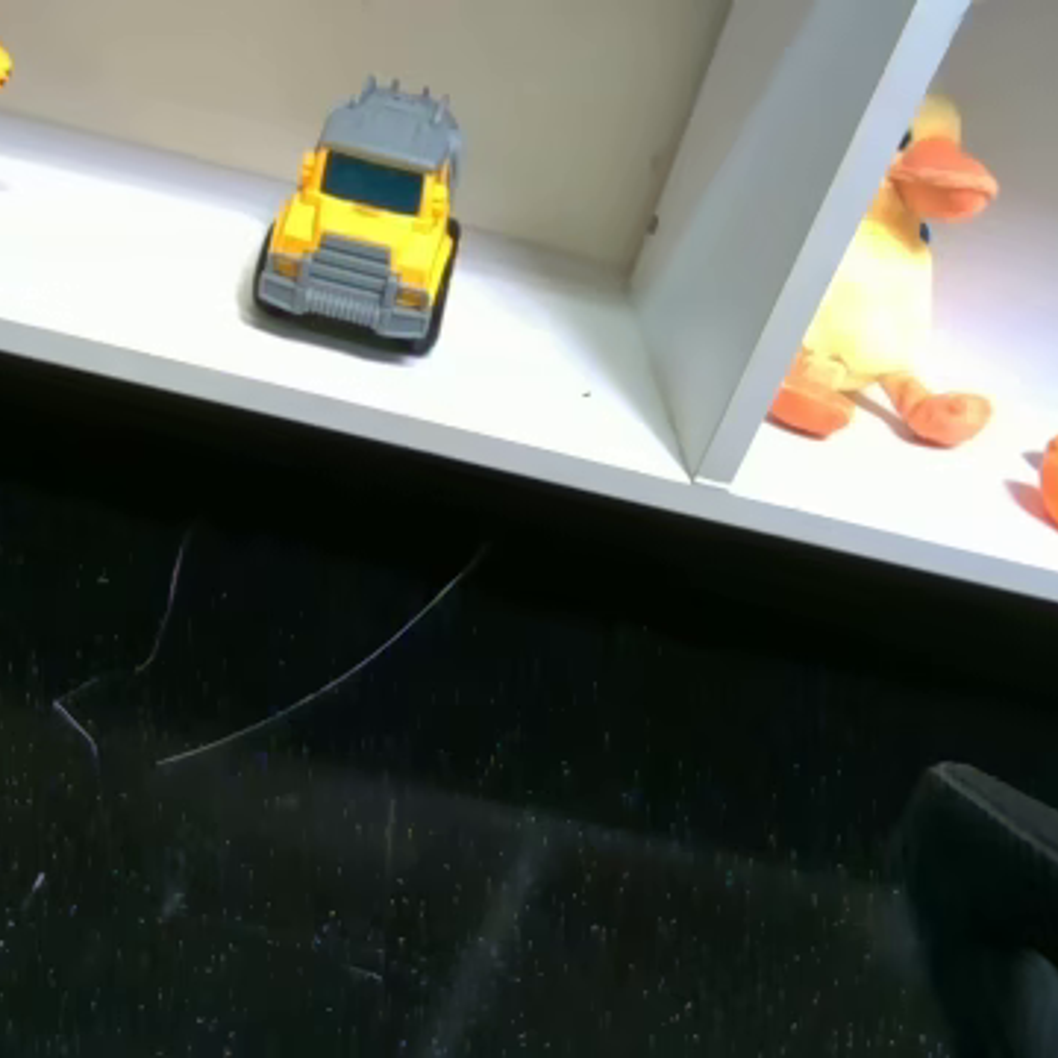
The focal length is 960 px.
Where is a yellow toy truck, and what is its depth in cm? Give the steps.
Position in the image: (365, 233)
Edge pixels: (340, 322), (413, 95)
Size in pixels = sqrt((413 - 340)^2 + (322 - 95)^2) = 238 px
Real size: about 7.5 cm
Depth = focal length * real size / size in pixels = 960 * 7.5 / 238 = 30.3 cm
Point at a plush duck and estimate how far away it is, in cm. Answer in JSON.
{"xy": [868, 336], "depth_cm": 34.2}
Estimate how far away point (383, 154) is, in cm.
28.8
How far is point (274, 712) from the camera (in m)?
0.310
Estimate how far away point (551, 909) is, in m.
0.272
